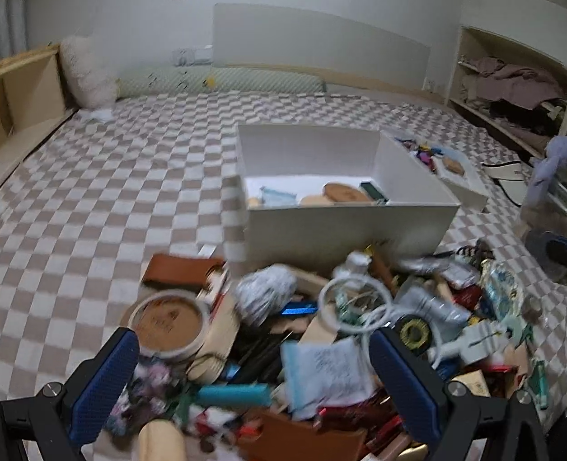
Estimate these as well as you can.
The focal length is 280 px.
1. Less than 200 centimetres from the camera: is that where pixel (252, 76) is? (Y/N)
Y.
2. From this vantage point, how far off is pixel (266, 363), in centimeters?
~22.8 centimetres.
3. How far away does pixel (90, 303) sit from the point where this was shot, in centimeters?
~26.9 centimetres.
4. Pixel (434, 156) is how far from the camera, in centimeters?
~73.0 centimetres.
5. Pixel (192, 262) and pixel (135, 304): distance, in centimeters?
~8.8 centimetres.
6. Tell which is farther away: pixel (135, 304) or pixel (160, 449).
Pixel (135, 304).
